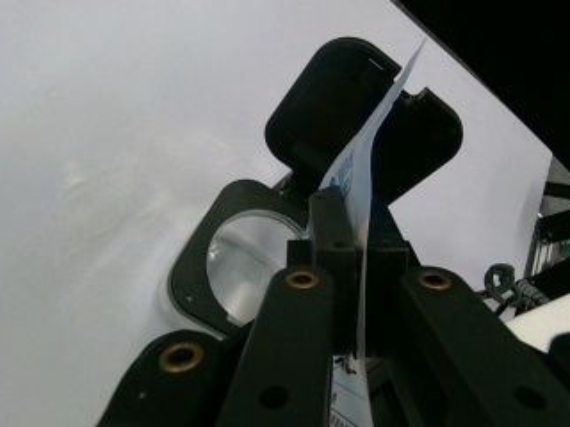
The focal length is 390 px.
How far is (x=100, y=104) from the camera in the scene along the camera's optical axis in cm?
26.2

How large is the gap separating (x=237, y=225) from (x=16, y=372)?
0.146m

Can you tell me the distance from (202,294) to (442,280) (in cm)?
12.0

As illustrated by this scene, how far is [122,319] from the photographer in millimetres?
229

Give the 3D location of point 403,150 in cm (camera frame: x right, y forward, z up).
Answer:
(5.1, 16.5, 2.7)

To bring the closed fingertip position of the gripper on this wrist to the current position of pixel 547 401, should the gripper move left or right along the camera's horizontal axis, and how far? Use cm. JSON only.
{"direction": "right", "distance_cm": 1.7}

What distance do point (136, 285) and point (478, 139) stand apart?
365 mm

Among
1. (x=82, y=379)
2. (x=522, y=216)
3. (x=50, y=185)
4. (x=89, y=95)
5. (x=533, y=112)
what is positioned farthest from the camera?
(x=533, y=112)

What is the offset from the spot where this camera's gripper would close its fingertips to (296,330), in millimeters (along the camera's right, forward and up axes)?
(-14, -49, -17)

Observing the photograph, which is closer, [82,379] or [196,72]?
[82,379]

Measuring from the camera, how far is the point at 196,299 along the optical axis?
0.169 meters

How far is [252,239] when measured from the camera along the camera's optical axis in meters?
0.276

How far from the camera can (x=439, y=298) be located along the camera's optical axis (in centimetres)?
6.8

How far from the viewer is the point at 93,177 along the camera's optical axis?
0.247m

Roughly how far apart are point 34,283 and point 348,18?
1.142 ft

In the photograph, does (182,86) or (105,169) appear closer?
(105,169)

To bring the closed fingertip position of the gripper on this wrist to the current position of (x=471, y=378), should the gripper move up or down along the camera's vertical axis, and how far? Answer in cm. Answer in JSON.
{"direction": "down", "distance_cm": 2.0}

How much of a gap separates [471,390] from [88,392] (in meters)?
0.222

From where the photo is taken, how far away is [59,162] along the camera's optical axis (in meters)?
0.241

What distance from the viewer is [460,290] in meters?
0.070

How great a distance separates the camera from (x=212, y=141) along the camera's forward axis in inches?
11.26

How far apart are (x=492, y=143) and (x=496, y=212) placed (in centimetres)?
8.4

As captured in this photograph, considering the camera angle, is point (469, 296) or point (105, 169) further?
point (105, 169)

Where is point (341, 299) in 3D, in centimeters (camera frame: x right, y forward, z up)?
(1.2, 8.4, -1.9)

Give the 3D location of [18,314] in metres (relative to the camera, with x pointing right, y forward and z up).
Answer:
(-0.141, 0.212, -0.054)

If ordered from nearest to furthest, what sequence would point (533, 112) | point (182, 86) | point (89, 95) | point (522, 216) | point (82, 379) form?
point (82, 379) → point (89, 95) → point (182, 86) → point (522, 216) → point (533, 112)

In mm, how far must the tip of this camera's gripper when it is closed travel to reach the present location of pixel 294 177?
92
